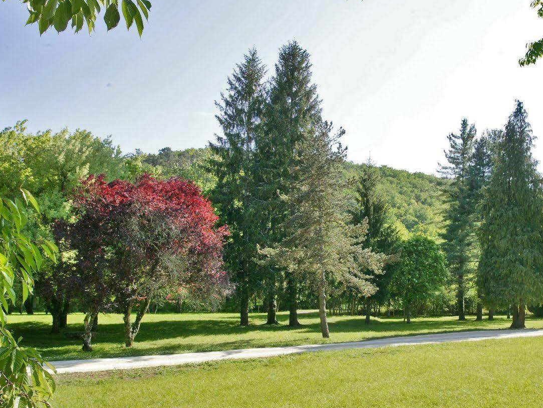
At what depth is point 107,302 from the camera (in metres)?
15.8

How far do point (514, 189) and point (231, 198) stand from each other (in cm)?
1616

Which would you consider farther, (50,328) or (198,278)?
(50,328)

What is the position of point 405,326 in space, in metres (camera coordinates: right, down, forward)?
(7.89, 7.14, 25.58)

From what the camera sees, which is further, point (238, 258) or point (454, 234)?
point (454, 234)

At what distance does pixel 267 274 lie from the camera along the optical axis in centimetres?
2420

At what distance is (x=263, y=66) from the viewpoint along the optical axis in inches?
1112

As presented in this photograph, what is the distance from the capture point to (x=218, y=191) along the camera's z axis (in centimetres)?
2649

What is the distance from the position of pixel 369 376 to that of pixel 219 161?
1977 centimetres

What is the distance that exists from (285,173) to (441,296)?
16.2 m

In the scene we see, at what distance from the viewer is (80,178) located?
20137 mm

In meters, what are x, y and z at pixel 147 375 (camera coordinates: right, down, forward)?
(-2.83, 4.01, 11.32)

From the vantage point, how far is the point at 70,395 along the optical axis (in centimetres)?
935

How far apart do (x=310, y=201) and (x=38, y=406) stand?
1657 centimetres

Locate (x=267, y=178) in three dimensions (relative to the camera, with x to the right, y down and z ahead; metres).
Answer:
(-0.10, -1.40, 25.15)

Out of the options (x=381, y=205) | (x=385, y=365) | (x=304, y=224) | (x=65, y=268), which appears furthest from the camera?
(x=381, y=205)

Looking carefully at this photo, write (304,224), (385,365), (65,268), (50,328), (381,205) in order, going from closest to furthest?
(385,365) < (65,268) < (304,224) < (50,328) < (381,205)

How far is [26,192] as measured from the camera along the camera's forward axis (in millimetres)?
2241

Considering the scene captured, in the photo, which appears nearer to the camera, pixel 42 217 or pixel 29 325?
pixel 42 217

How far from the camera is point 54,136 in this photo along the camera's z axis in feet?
68.4

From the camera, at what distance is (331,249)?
18358 millimetres

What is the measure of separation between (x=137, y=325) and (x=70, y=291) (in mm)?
3324

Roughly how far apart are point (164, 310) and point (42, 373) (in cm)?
4748
